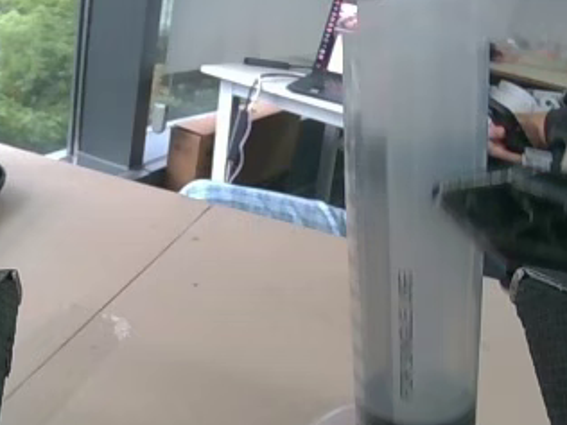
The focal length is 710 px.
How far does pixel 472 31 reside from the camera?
8.75 inches

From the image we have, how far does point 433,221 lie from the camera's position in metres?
0.232

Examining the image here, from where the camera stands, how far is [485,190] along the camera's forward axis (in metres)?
0.225

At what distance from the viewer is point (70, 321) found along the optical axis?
456mm

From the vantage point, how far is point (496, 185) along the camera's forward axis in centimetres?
22.5

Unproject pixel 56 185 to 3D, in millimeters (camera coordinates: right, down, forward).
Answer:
(-218, -26, 665)

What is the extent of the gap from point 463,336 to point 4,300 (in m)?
0.183

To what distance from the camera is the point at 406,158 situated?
8.98 inches

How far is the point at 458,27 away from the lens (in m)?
0.220

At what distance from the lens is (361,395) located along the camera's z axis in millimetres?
257

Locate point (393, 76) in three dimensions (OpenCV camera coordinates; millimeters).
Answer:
(33, -41, 224)

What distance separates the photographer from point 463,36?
22.1 centimetres

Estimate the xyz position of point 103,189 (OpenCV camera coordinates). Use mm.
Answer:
(-176, -23, 679)

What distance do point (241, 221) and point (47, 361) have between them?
294mm
